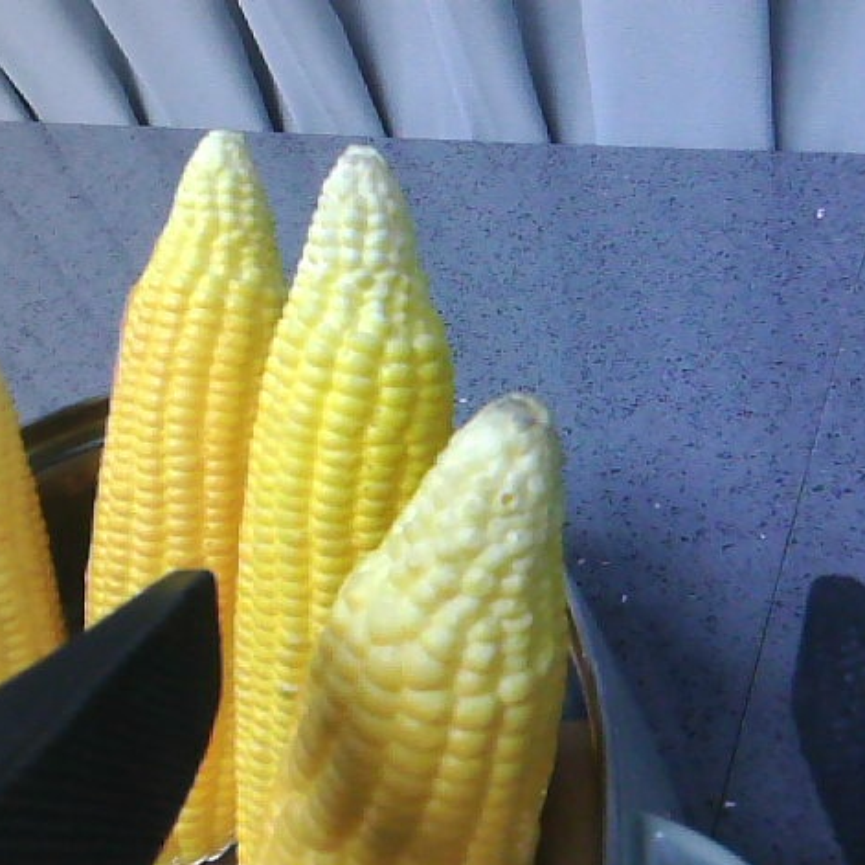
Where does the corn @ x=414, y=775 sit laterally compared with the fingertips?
Left 1.5 cm.
